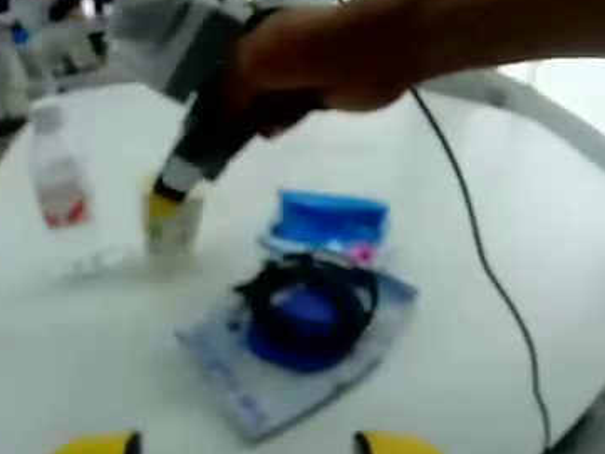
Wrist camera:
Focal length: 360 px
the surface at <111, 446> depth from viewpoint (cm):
7.8
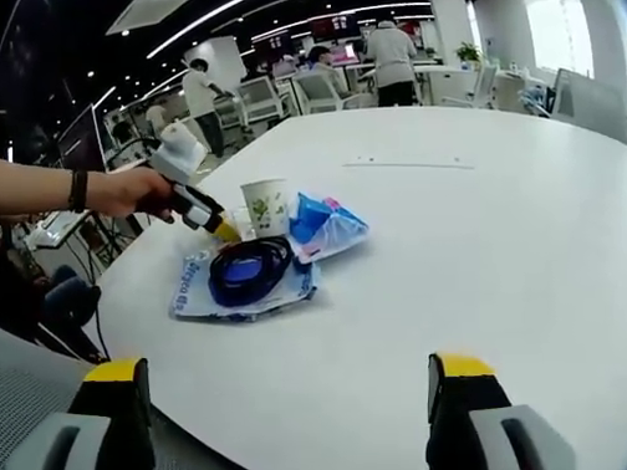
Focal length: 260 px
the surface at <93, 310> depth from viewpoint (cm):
35.8
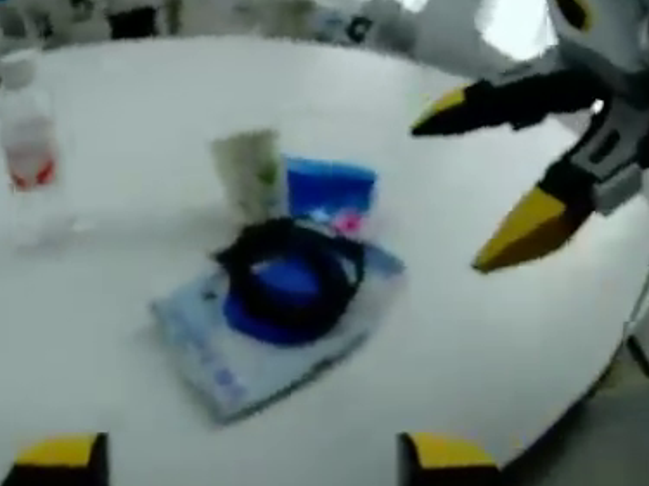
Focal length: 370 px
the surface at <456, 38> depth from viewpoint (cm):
148.7
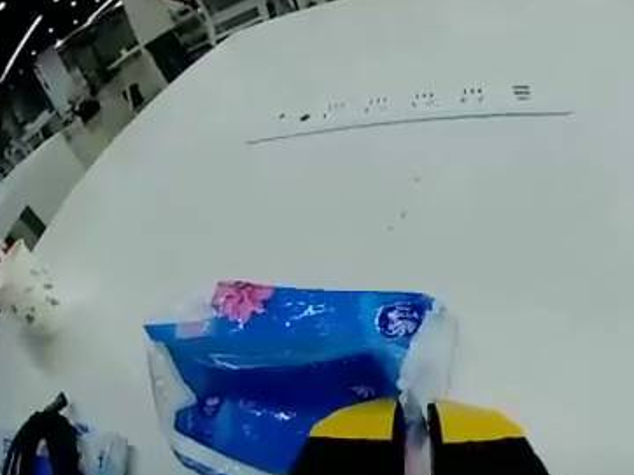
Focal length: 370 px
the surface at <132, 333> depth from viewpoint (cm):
24.0
